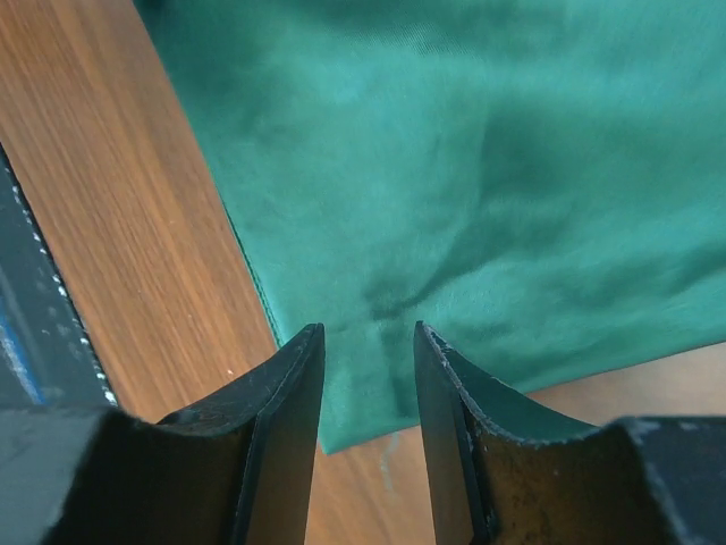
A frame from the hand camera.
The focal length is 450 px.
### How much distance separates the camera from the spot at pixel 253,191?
19.4 cm

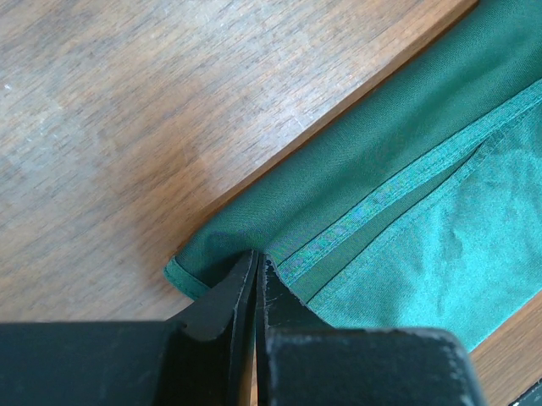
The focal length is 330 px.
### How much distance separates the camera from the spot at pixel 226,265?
14.5 cm

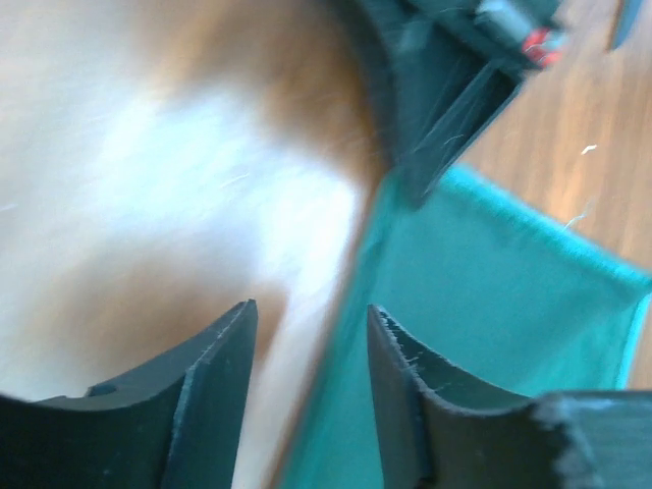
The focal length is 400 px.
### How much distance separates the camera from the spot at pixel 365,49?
18.6 cm

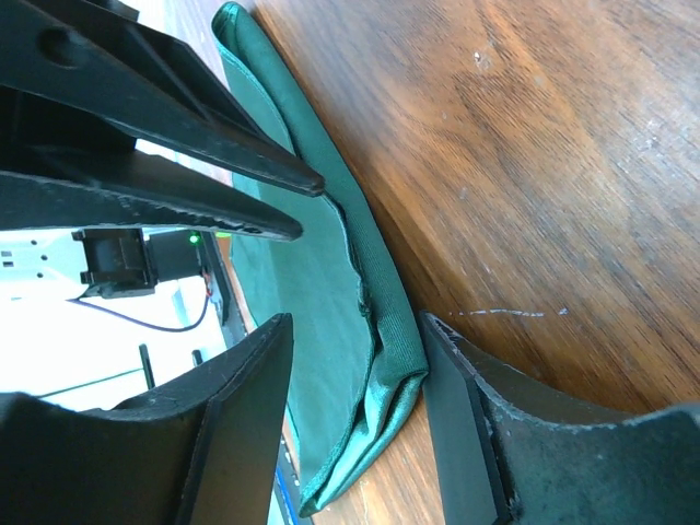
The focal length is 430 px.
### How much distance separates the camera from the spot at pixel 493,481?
6.8 cm

